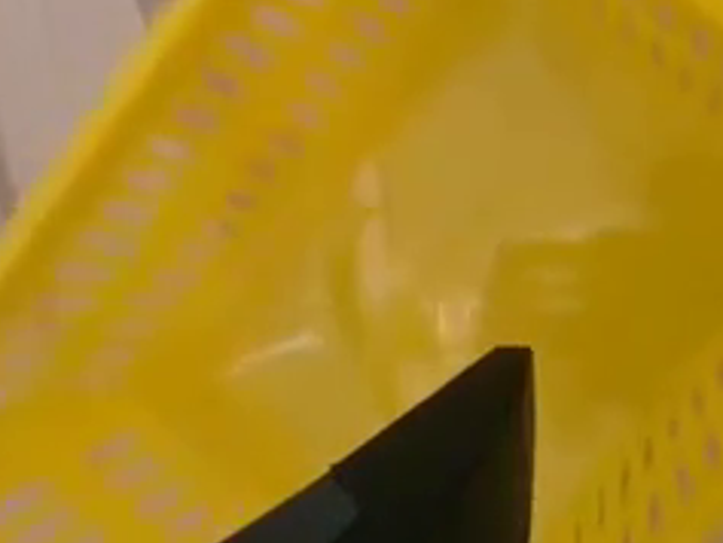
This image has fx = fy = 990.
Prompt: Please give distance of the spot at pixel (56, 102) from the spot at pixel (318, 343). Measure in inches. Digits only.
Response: 3.1

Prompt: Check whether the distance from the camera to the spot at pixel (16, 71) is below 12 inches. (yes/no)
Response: yes

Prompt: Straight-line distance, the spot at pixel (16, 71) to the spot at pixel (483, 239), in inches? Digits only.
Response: 4.4

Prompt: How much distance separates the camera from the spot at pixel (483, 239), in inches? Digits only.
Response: 8.0

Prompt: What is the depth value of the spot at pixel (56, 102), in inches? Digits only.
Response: 9.2

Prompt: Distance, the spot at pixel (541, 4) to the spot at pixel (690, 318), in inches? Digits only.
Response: 2.8

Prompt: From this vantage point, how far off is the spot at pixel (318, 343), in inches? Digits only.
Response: 8.5

